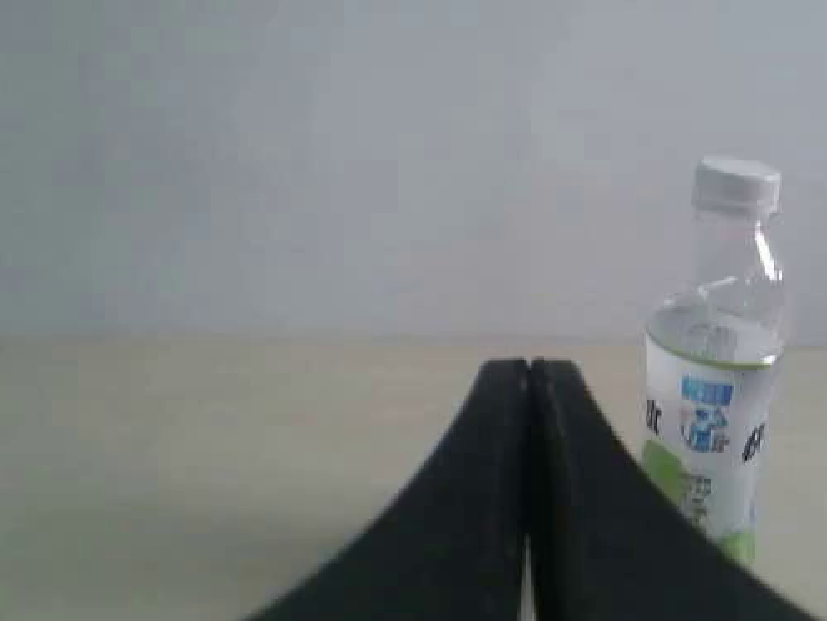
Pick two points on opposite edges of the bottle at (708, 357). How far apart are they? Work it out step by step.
Real span ≈ 6.1 cm
Endpoints: (645, 348), (777, 367)
Span in the image = √((777 − 645)² + (367 − 348)²) = 133 px
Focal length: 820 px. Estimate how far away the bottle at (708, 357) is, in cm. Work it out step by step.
Distance from the camera = focal length × real span ÷ span in the image = 820 × 6.1 ÷ 133 = 37.6 cm
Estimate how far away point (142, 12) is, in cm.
59.6
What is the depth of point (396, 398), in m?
0.603
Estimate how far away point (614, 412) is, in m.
0.600
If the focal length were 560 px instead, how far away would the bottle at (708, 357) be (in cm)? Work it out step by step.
Distance from the camera = focal length × real span ÷ span in the image = 560 × 6.1 ÷ 133 = 25.7 cm
